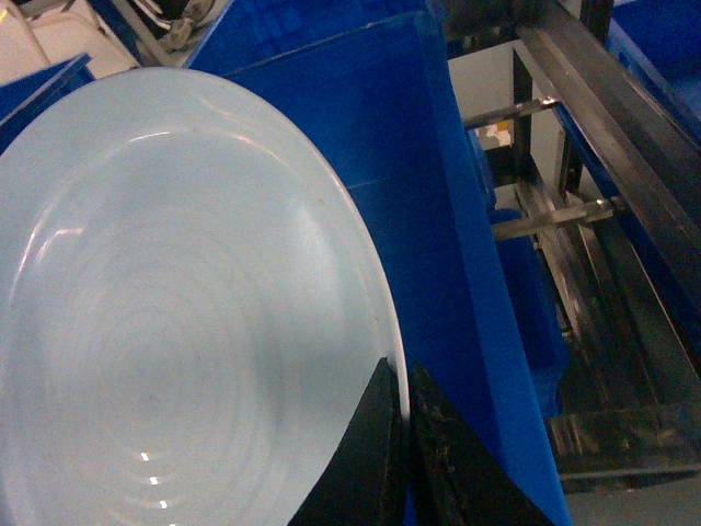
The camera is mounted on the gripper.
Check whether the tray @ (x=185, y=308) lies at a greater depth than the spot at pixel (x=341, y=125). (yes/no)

no

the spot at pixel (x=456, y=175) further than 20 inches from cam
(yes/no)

no

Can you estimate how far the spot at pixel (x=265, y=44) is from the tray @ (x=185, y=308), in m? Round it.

0.82 metres

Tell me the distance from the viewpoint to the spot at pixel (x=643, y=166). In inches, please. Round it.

19 inches

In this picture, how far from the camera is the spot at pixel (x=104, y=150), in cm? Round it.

14 centimetres

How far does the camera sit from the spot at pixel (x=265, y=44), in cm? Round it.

82 centimetres

